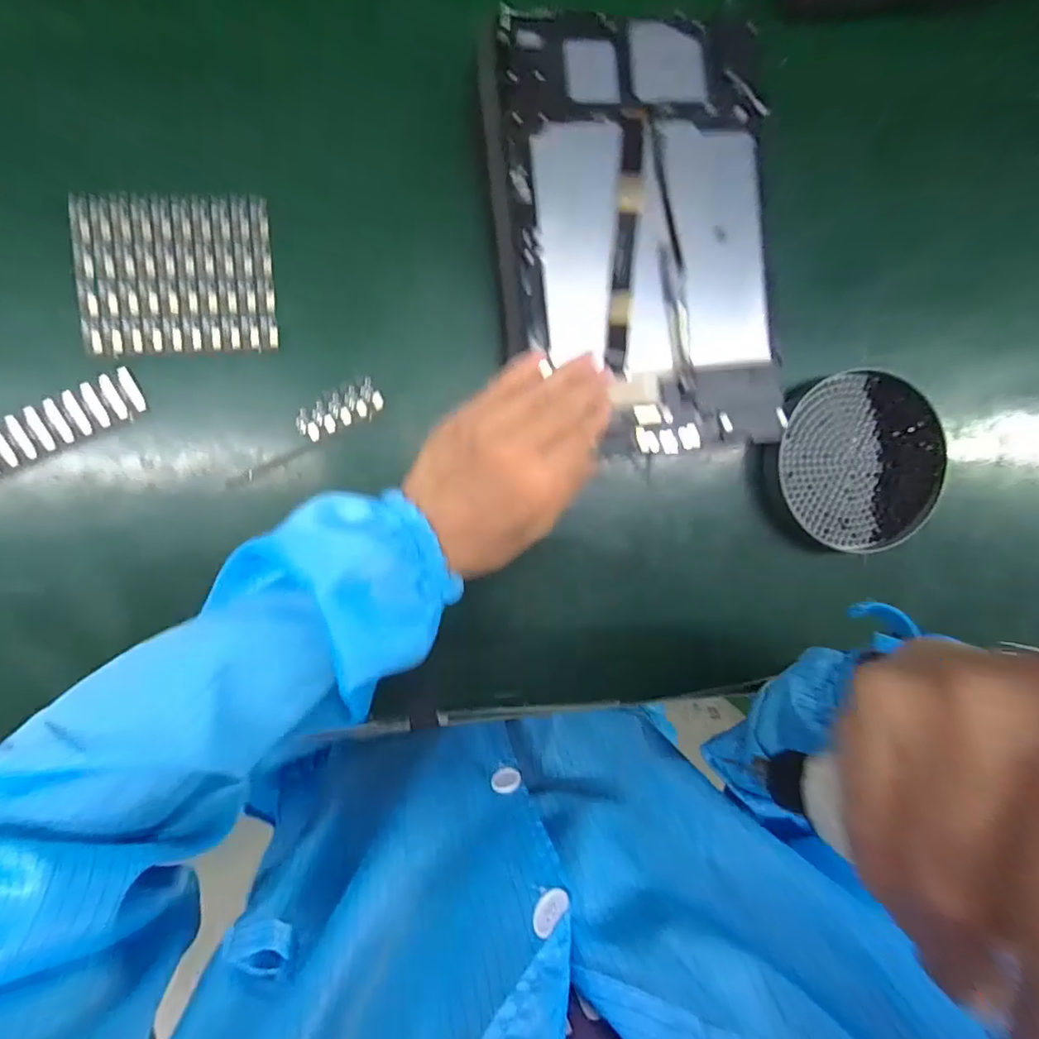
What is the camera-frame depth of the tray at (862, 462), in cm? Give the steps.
Opposite edges: (862, 370), (862, 554)
True size across the view ≈ 11.7 cm
Size in pixels = 554 − 370 = 184 px
Focal length ≈ 500 px
Depth = focal length × true size / size in pixels = 500 × 11.7 / 184 = 31.8 cm
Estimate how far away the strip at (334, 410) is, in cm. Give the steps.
Opposite edges: (296, 429), (380, 392)
True size across the view ≈ 5.3 cm
Size in pixels = √((380 − 296)² + (429 − 392)²) = 92 px
Depth = focal length × true size / size in pixels = 500 × 5.3 / 92 = 28.8 cm
